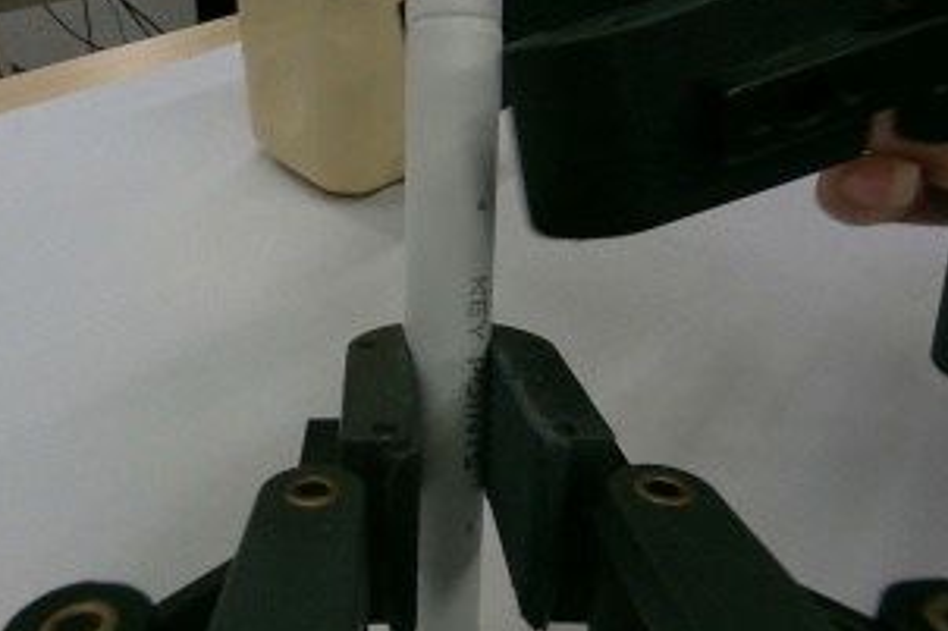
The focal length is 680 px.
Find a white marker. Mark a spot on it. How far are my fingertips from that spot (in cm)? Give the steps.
Where the fingertips would meet: at (446, 381), depth ≈ 11.4 cm
White marker: at (450, 274), depth ≈ 8.4 cm
Forward = object depth - fingertip depth = 8.4 - 11.4 = -3.0 cm
Right of the fingertips ≈ -0.2 cm
Down from the fingertips ≈ -1.5 cm
Distance = sqrt(forward^2 + right^2 + down^2) = sqrt((-3.0)^2 + (-0.2)^2 + (-1.5)^2) = 3.4 cm
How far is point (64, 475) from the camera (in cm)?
20.6
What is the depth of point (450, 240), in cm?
8.3
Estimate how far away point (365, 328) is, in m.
0.26
